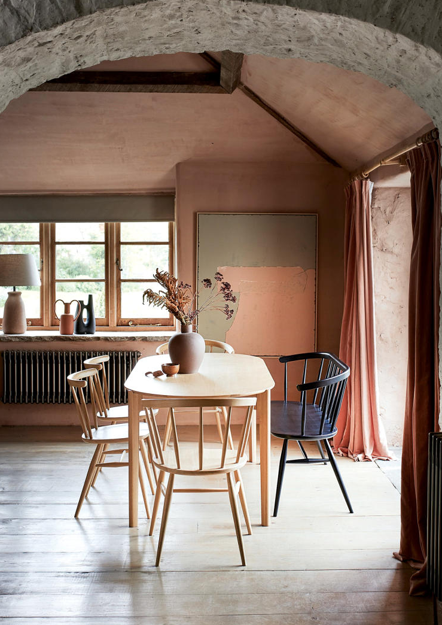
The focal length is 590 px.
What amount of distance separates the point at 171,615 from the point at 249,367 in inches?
69.6

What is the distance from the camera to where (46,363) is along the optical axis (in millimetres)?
5151

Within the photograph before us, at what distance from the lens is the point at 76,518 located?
11.0 feet

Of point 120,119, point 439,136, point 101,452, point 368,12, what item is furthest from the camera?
point 120,119

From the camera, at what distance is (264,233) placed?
5099 millimetres

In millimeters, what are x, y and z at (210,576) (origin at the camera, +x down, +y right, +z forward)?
(1208, -50, 2744)

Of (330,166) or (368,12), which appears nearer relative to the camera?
(368,12)

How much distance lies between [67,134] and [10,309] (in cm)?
163

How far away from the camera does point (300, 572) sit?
2.78 meters

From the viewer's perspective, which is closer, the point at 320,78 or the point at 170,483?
the point at 170,483

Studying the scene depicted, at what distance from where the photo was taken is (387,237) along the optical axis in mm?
4503

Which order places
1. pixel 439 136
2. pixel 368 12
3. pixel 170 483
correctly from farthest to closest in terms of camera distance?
pixel 170 483 → pixel 439 136 → pixel 368 12

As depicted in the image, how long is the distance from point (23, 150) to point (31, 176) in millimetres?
268

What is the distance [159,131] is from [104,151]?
0.52 meters

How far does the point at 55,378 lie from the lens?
515cm

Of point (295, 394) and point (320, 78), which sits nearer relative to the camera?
point (320, 78)

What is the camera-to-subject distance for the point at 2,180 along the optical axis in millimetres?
5224

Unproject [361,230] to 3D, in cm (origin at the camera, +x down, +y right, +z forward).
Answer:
(-61, 103, 433)

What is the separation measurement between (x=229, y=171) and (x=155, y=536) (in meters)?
3.12

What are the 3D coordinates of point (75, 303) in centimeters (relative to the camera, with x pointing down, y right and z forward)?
(-8, -135, 546)

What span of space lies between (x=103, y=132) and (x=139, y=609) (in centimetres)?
371

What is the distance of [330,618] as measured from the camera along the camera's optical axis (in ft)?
7.95

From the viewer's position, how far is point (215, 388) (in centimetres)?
325
